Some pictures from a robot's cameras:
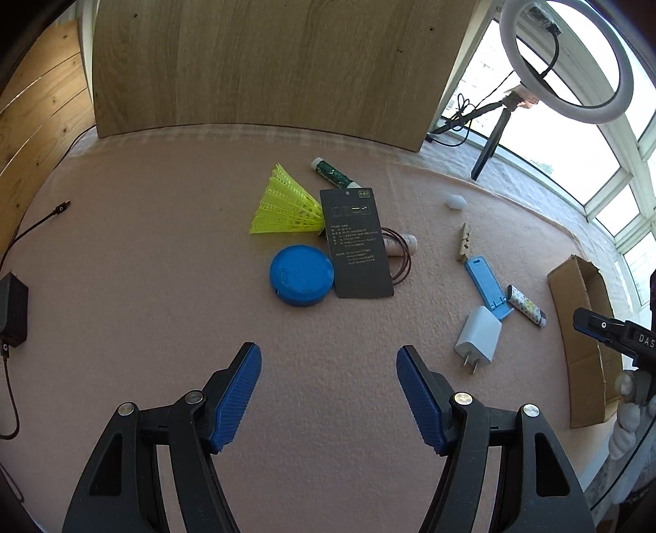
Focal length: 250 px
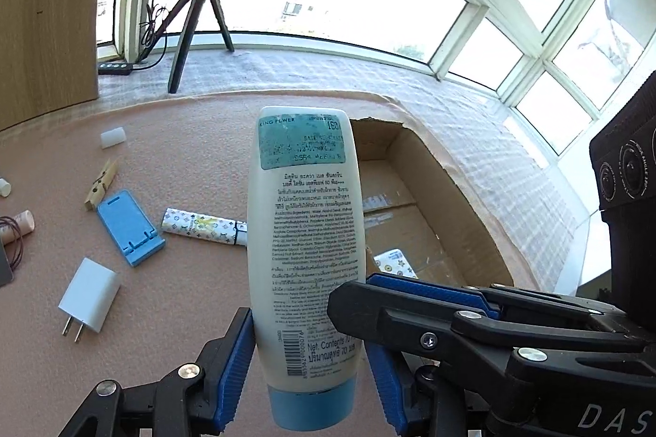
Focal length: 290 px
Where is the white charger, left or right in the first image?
Right.
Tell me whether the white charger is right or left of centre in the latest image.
Left.
